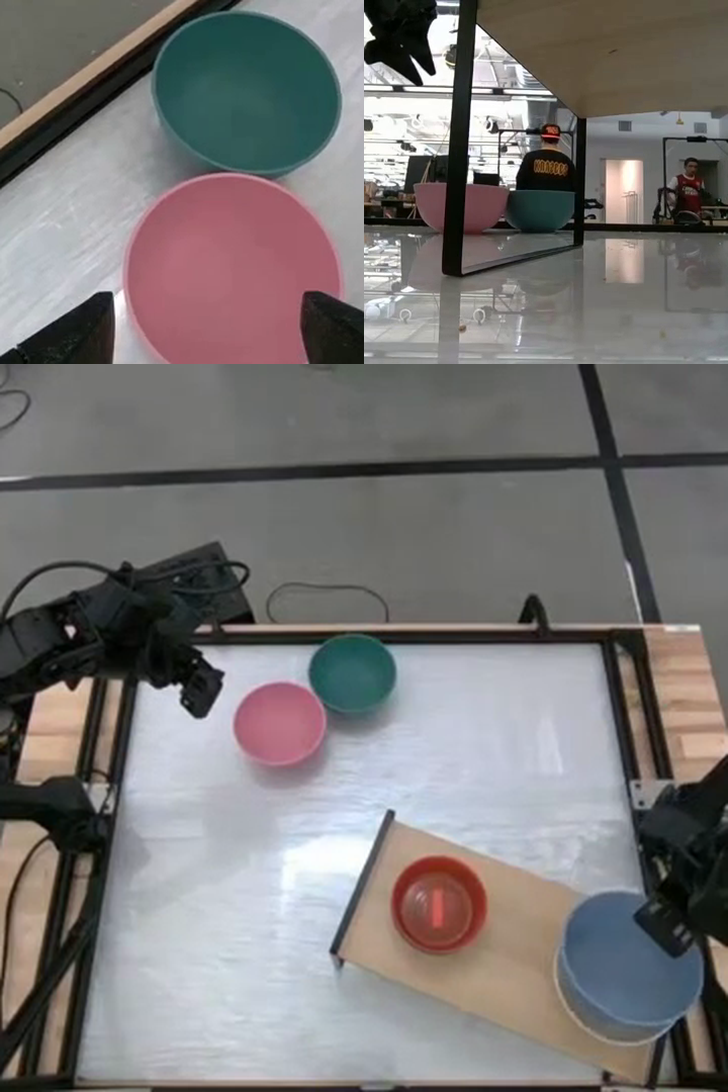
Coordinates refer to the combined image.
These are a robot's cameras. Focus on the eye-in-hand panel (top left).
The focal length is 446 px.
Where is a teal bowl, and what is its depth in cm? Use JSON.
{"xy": [249, 91], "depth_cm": 40.8}
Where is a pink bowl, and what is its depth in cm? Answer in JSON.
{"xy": [231, 279], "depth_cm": 36.3}
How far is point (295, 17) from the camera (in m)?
0.478
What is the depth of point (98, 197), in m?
0.395
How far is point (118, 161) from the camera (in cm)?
40.8
